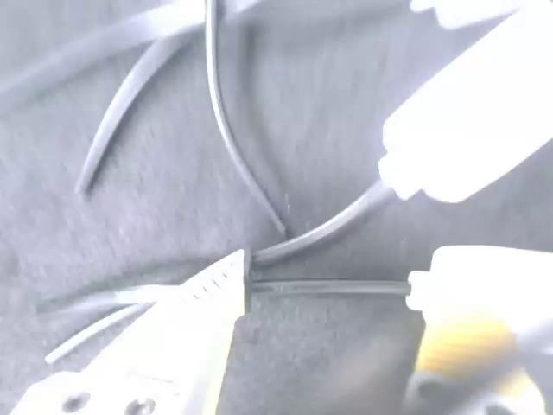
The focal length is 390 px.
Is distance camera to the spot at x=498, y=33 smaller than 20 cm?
yes

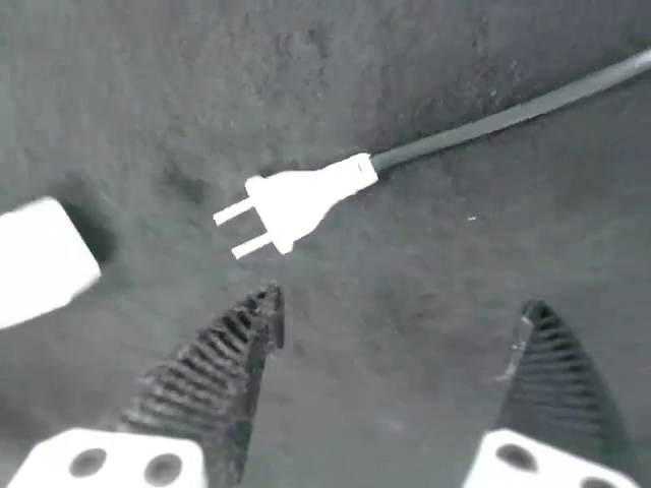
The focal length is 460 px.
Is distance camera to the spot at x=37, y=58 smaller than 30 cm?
yes

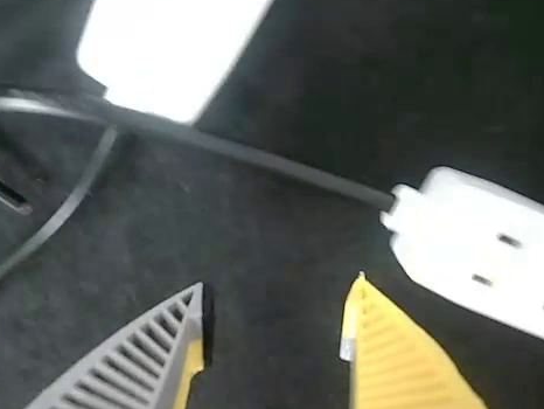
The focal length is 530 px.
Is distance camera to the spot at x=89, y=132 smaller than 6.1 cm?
no

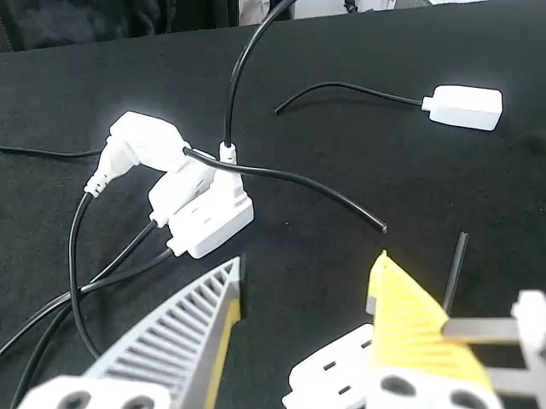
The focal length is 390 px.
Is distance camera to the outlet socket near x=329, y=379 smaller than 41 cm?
yes

